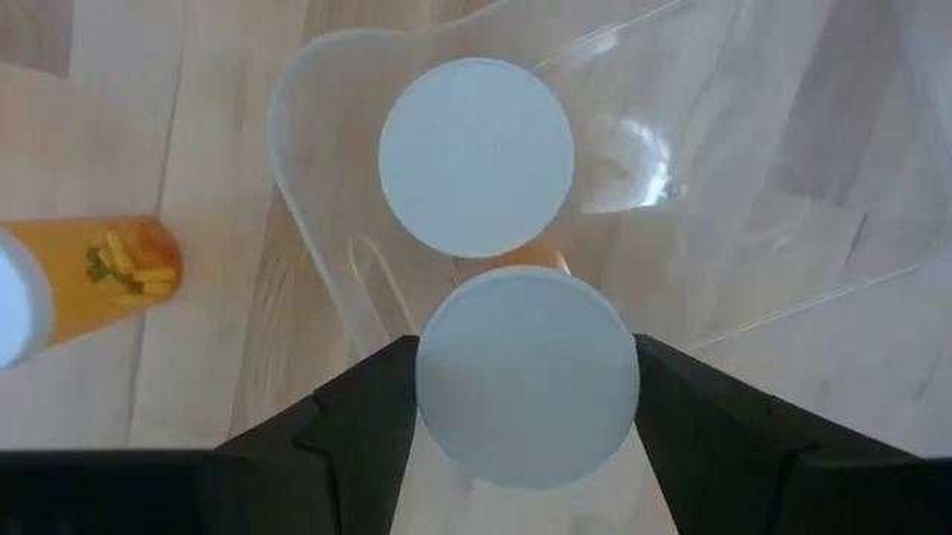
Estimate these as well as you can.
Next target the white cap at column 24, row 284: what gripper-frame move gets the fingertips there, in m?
left: 0.13, up: 0.01 and forward: 0.03
